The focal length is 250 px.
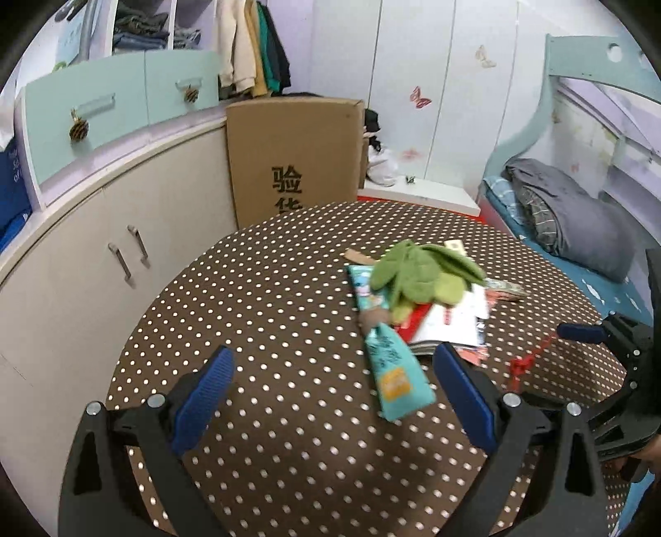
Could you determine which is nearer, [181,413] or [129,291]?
[181,413]

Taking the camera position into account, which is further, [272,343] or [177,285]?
[177,285]

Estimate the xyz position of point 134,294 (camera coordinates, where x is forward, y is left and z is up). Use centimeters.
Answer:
(46.9, 47.3, -4.4)

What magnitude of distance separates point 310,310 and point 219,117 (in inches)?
36.93

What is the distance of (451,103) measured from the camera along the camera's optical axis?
1.050m

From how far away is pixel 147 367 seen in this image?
14.6 centimetres

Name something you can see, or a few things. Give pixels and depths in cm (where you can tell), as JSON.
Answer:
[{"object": "teal wrapper", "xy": [393, 374], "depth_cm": 14.1}, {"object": "bed", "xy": [578, 231]}, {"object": "cardboard box", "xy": [293, 157], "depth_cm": 74.1}, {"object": "round table", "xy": [248, 298], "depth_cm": 20.8}]

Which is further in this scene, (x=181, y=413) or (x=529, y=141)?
(x=529, y=141)

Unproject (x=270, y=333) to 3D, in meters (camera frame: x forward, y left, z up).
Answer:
(0.183, 0.046, -0.043)

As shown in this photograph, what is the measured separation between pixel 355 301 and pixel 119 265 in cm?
52.7

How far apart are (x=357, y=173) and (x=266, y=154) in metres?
0.313

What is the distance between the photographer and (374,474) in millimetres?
111

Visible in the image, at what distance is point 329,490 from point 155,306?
203 mm

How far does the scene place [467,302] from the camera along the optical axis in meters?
0.168

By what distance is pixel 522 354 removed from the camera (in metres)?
0.172

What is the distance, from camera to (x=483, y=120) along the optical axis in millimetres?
1060

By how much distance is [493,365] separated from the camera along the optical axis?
0.166 metres

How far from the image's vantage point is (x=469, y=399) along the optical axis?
7.3 cm
